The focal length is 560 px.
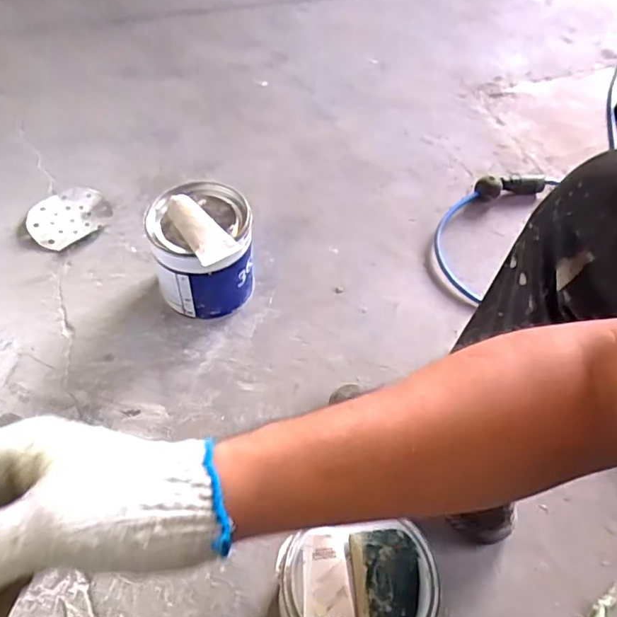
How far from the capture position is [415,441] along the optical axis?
271mm

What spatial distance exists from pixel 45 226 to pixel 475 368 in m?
0.919

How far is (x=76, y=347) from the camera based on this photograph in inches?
33.39

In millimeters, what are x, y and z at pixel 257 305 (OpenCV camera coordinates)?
(-84, -5, 913)

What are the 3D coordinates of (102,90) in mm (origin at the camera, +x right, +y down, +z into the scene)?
(-472, -499, 1287)

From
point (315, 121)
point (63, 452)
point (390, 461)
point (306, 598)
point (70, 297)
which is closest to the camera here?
point (63, 452)

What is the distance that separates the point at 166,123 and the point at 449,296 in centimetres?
76.9

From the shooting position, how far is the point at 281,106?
129.0cm

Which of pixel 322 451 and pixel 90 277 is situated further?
pixel 90 277

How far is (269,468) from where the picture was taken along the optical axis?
0.252 meters

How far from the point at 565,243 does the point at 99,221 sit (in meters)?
0.841

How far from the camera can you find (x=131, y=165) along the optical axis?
1.143 meters

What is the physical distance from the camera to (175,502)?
0.229 m

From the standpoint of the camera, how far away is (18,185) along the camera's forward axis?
107.4 centimetres

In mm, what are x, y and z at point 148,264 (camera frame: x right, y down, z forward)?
(-273, -74, 950)

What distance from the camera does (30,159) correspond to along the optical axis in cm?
112.7

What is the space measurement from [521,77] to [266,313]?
111.5 centimetres

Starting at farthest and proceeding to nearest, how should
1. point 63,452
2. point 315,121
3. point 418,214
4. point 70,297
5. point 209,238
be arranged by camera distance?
point 315,121 > point 418,214 > point 70,297 > point 209,238 > point 63,452

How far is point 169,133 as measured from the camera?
1.247m

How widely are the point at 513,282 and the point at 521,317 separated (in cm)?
3.1

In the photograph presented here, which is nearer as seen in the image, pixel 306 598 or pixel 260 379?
pixel 306 598

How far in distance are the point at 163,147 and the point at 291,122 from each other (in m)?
0.280

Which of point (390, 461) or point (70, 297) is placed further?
point (70, 297)
